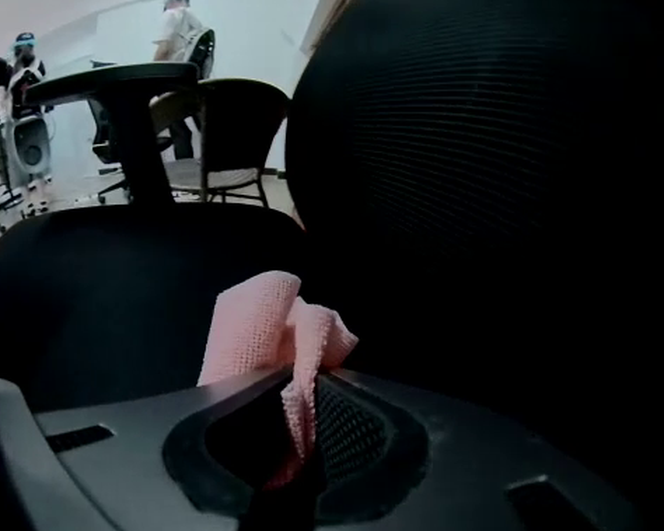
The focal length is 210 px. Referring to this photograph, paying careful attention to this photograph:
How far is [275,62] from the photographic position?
1.57 m

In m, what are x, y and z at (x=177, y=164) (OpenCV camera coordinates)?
(-0.601, -0.400, 0.644)

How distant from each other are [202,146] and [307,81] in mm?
439

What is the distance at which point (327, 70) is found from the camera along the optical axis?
0.14 meters

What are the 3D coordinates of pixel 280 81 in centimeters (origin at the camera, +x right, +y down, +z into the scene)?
(-46.8, -189.2, 169.3)

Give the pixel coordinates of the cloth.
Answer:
(258, 327)

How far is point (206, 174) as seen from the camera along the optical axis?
49.8 cm

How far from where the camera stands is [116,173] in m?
1.67

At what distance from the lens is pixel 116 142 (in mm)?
150

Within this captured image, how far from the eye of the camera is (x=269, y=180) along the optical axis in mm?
2275

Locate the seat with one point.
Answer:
(90, 307)

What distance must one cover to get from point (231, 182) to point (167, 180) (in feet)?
1.42

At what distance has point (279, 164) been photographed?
2.23 metres

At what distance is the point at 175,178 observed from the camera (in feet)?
1.83

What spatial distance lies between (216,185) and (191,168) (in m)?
0.24
